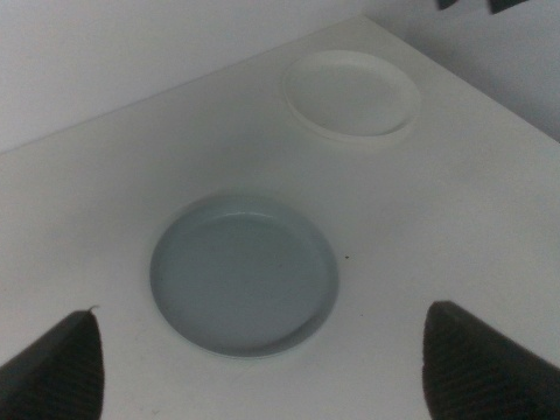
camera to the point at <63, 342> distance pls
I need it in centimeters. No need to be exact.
About 10 centimeters from the camera.
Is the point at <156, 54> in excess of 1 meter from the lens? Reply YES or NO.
NO.
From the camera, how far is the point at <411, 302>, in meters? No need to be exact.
The depth is 0.53 meters.
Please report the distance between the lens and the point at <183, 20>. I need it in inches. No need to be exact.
26 inches, roughly.
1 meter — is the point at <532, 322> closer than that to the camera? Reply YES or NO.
YES.
